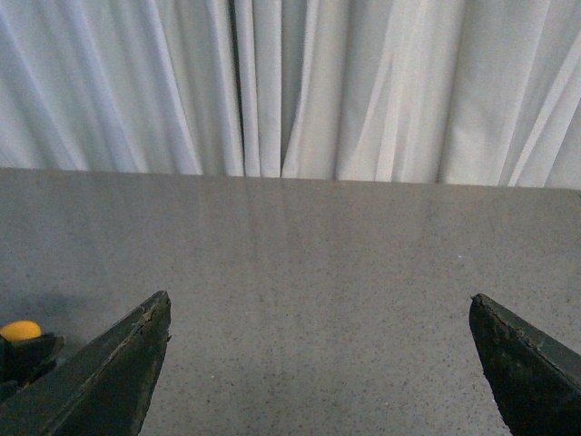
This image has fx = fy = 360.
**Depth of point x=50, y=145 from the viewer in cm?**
About 75 centimeters.

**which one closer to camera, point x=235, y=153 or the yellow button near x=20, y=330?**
The yellow button near x=20, y=330.

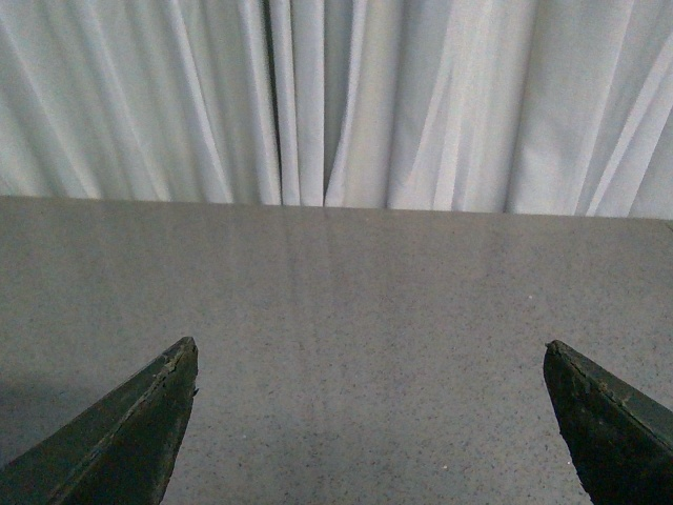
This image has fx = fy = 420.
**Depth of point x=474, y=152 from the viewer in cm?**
About 60 centimeters.

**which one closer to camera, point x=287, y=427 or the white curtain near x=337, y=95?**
Point x=287, y=427.

